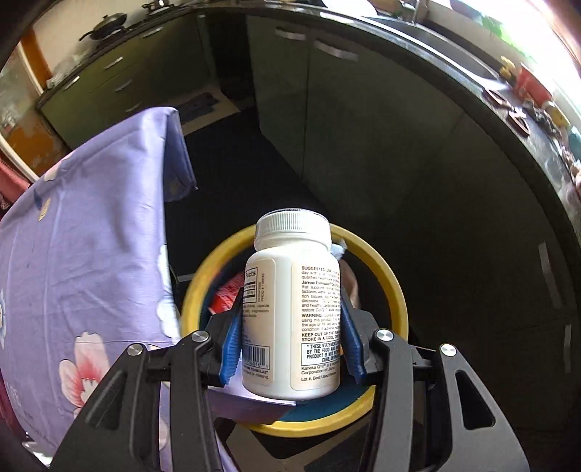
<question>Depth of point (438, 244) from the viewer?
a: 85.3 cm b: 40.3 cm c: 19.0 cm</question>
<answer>b: 40.3 cm</answer>
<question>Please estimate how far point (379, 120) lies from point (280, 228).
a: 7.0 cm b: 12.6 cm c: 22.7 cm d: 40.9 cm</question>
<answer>d: 40.9 cm</answer>
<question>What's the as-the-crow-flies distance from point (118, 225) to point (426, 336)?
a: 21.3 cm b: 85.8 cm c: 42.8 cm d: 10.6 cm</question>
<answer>b: 85.8 cm</answer>
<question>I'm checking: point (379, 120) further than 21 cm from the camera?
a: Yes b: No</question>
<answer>a: Yes</answer>
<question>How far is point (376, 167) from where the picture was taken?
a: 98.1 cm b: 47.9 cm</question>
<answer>b: 47.9 cm</answer>
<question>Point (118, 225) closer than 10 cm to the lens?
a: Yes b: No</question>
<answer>b: No</answer>
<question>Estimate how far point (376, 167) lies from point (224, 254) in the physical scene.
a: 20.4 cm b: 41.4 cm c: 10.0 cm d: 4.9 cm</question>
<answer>b: 41.4 cm</answer>
